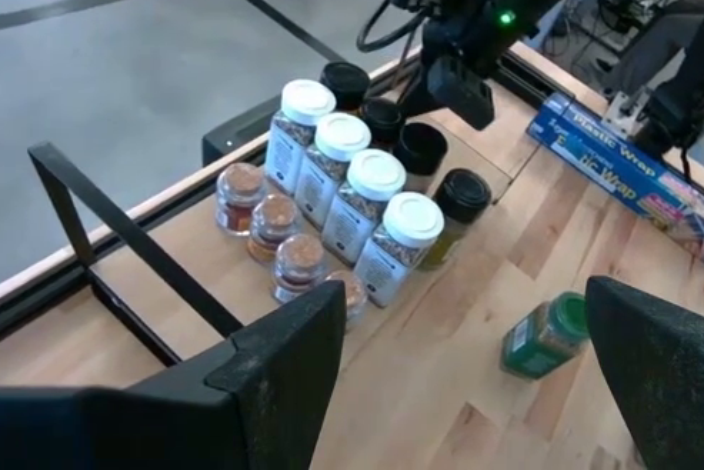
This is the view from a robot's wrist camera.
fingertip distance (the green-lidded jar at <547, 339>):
33 cm
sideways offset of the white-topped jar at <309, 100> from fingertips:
10 cm left
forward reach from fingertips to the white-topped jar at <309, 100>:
30 cm
